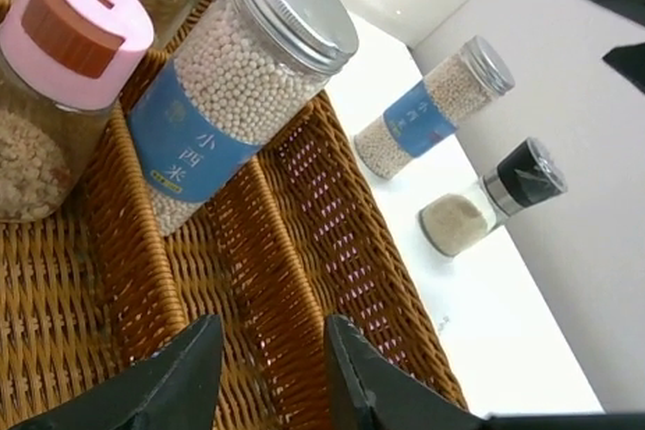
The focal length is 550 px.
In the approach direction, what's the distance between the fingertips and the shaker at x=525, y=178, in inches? about 11.7in
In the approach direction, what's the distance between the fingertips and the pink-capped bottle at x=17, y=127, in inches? about 3.7in
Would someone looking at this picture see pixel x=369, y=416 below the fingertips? yes
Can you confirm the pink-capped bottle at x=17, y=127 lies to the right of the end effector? no
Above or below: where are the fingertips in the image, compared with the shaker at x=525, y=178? below
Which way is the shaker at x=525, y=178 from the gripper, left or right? right
